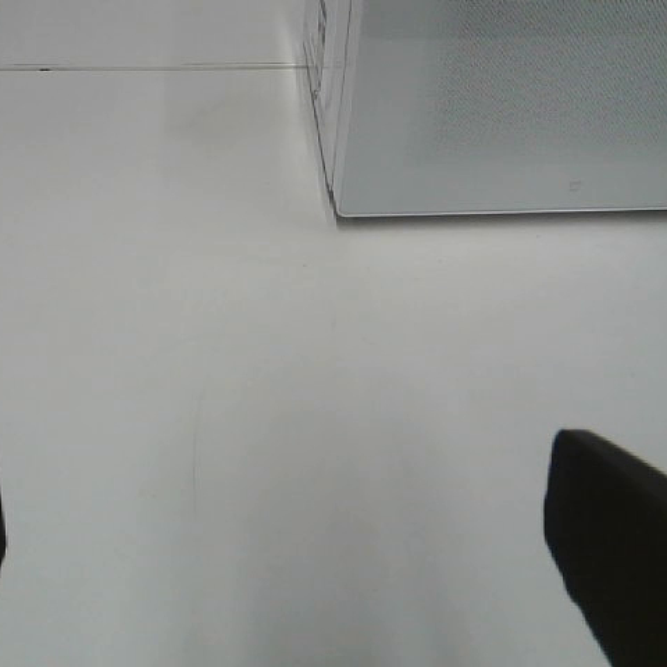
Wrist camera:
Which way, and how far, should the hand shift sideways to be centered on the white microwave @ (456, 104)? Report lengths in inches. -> right 5.1 in
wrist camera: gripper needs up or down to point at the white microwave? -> up
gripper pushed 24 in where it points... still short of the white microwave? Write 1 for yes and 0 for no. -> 0
